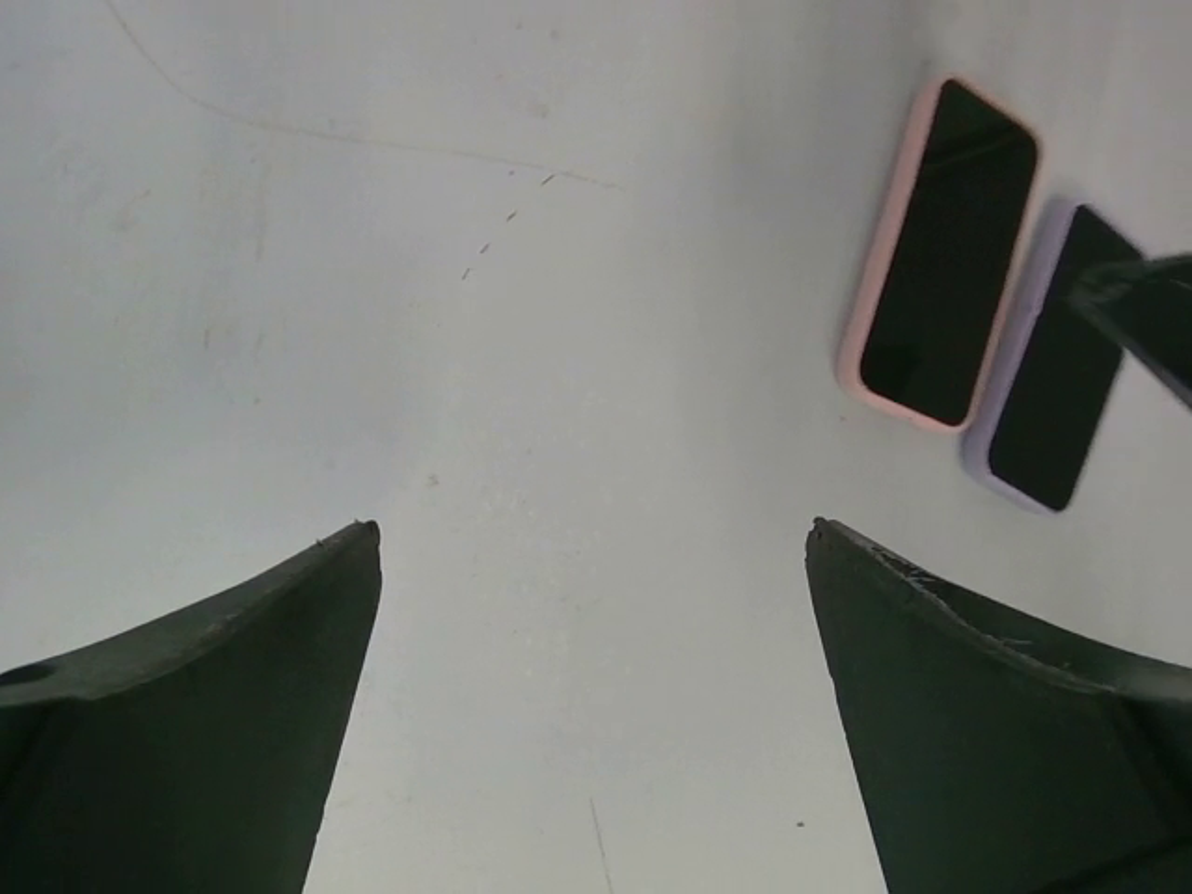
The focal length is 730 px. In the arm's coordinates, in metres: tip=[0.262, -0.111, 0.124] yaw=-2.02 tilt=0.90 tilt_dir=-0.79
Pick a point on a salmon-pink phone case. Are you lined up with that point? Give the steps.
Salmon-pink phone case: at (907, 162)
Going straight down, the gripper lands at: (466, 477)
Gap right in the picture ≈ 0.193 m
Gap up in the picture ≈ 0.130 m
Picture right, in the arm's axes = (cos(yaw), sin(yaw)) = (cos(-2.02), sin(-2.02)) = (-0.434, -0.901)
Picture up, in the arm's axes = (-sin(yaw), cos(yaw)) = (0.901, -0.434)
Move = gap right × picture right + gap up × picture up = 0.193 × (-0.434, -0.901) + 0.130 × (0.901, -0.434) = (0.033, -0.230) m
New position = tip + move = (0.262, -0.111) + (0.033, -0.230) = (0.295, -0.341) m
Length of the move = √(0.033² + (-0.230)²) = 0.232 m
Lined up (within 0.02 m)? 0.232 ≥ 0.02, so no
